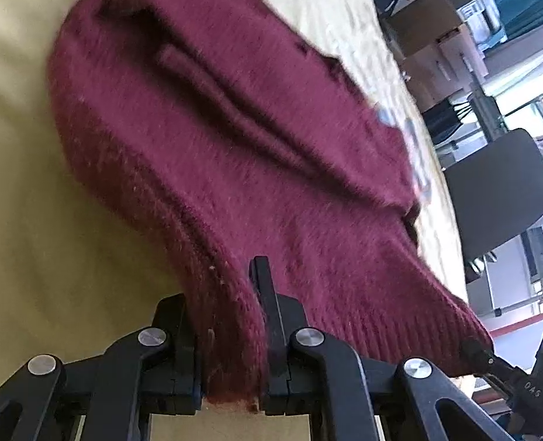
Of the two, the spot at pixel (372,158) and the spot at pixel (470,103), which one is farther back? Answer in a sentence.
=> The spot at pixel (470,103) is farther.
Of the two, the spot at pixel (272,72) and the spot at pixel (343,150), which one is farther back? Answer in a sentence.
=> The spot at pixel (343,150) is farther.
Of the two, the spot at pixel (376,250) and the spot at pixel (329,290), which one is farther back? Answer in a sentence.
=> The spot at pixel (376,250) is farther.
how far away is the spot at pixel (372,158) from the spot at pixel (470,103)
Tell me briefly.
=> ~62.8 inches
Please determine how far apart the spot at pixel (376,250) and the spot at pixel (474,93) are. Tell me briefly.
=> Roughly 67.2 inches.
